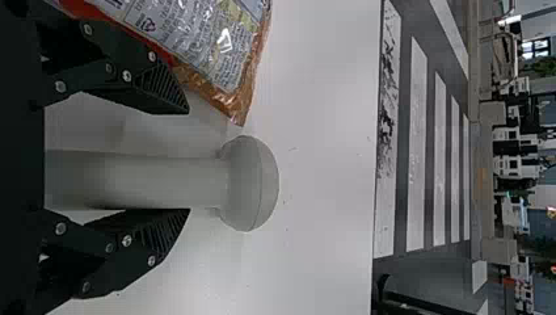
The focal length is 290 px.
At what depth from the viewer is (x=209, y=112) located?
0.242 meters

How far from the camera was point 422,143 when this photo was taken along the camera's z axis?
3188 millimetres

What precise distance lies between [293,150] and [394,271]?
2.539 metres

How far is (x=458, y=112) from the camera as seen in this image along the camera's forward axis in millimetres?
4679

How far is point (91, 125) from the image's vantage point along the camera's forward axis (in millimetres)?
177

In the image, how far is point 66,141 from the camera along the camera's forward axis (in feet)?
0.550

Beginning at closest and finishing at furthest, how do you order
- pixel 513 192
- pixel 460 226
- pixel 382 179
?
pixel 382 179
pixel 460 226
pixel 513 192

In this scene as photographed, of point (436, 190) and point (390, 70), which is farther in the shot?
point (436, 190)

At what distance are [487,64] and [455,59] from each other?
2.262 m

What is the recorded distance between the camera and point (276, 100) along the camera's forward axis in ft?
0.986

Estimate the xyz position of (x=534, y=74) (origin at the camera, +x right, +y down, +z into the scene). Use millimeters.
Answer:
(9146, -2984, 10261)

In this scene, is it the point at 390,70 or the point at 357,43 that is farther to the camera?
the point at 390,70

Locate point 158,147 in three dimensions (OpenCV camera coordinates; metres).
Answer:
(-0.091, -0.006, 0.207)

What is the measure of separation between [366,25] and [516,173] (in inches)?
353.99

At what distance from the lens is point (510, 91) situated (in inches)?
274.92

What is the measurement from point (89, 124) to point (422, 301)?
8.206 ft

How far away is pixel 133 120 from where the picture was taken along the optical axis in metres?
0.196

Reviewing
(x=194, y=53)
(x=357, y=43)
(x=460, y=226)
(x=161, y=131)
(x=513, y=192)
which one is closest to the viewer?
(x=194, y=53)

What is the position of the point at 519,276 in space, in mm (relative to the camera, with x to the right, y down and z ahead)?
(8316, 4205, 9897)

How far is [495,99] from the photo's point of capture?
601.0cm

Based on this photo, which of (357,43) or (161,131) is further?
(357,43)

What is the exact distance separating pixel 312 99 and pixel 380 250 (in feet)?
7.253

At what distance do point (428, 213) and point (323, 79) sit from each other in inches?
133.25
